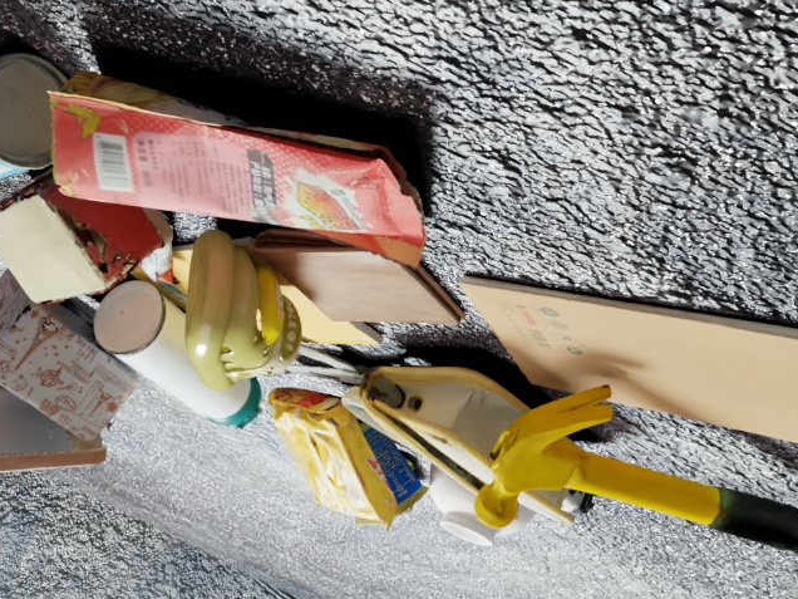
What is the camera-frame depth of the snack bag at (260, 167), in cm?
64.3
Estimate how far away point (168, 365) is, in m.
1.006
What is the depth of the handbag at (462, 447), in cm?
89.0
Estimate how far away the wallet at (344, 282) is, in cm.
76.6
